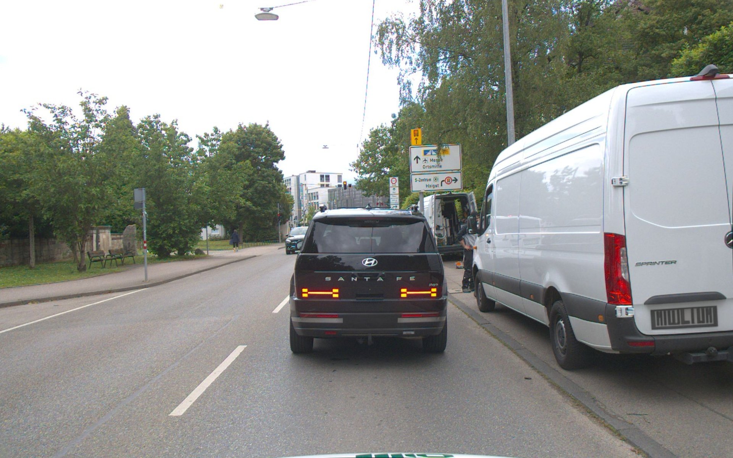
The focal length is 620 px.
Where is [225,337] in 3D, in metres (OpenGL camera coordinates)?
(-2.07, -1.50, -8.66)

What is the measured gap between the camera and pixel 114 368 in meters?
6.84

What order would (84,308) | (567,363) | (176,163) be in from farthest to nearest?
(176,163), (84,308), (567,363)

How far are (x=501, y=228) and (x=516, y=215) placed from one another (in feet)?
3.21

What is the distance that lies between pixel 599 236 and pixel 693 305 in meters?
0.91

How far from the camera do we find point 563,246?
20.8 feet

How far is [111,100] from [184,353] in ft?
58.5

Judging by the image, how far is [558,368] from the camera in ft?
21.4

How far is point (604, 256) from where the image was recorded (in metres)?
5.38

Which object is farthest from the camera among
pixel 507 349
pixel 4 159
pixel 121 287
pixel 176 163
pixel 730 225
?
pixel 176 163

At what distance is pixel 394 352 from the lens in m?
7.03

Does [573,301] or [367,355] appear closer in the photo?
[573,301]

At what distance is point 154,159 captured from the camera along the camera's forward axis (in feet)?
106

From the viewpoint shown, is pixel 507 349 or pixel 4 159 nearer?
pixel 507 349

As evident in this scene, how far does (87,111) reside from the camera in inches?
902

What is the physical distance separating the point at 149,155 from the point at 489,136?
18.8m

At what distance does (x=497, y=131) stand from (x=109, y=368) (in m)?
16.2

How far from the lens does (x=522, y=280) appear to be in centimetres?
799

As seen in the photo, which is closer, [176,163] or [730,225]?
[730,225]

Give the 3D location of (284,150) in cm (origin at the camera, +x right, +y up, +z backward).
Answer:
(-867, 699, -6070)

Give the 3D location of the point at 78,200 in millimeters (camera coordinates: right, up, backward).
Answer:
(-10882, 860, -22777)

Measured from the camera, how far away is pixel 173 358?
7352 mm

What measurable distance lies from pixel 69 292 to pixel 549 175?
14930mm
